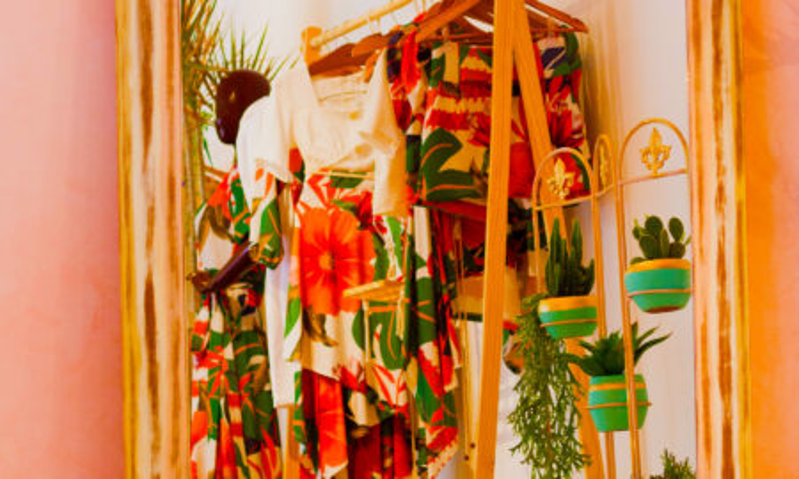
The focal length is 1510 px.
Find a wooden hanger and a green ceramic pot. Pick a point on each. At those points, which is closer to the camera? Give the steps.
Wooden hanger: at (340, 62), depth ≈ 406.6 cm
Green ceramic pot: at (659, 281), depth ≈ 349.6 cm
Compare the depths: 349.6 < 406.6
Answer: green ceramic pot
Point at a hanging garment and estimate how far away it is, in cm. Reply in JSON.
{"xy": [473, 121], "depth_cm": 412.1}
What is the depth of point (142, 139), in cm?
327.5
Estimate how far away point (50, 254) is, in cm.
325.2
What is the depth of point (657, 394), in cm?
366.7
